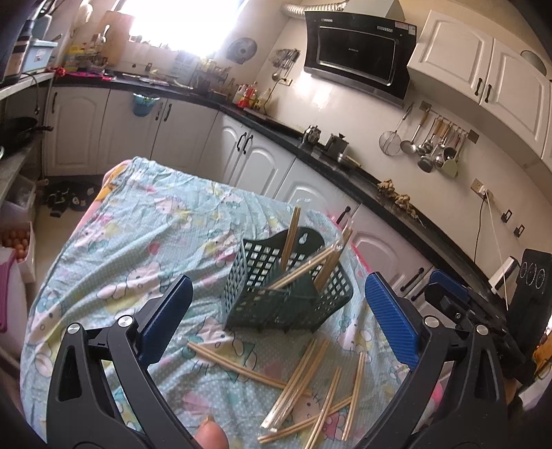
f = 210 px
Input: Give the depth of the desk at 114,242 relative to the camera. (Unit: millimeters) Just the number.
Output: 290
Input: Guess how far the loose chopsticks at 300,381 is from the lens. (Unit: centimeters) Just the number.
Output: 24.3
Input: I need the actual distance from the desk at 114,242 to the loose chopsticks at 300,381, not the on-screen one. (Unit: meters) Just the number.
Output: 0.375
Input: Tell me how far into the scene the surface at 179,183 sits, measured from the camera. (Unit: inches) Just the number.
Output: 21.5
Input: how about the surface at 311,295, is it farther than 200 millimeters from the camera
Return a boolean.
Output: true
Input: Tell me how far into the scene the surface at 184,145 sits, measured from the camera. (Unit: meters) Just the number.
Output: 1.400
